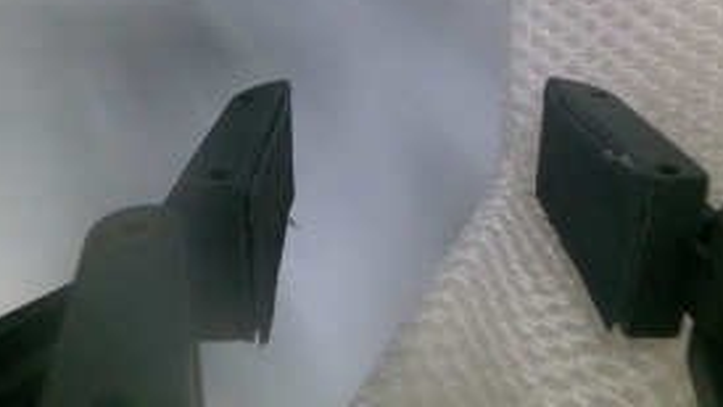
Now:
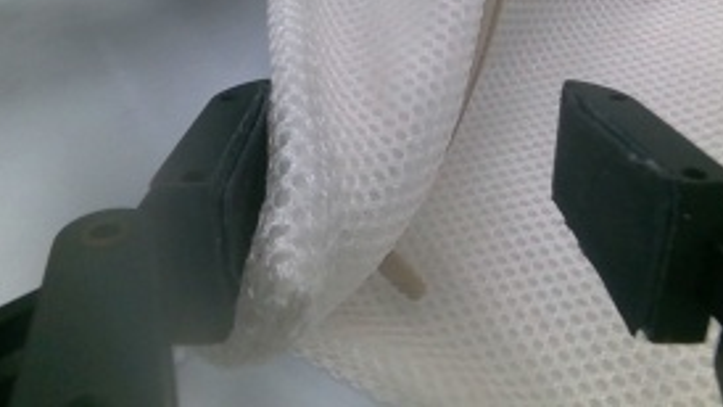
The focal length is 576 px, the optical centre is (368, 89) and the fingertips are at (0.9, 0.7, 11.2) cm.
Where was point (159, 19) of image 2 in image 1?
[182, 9]
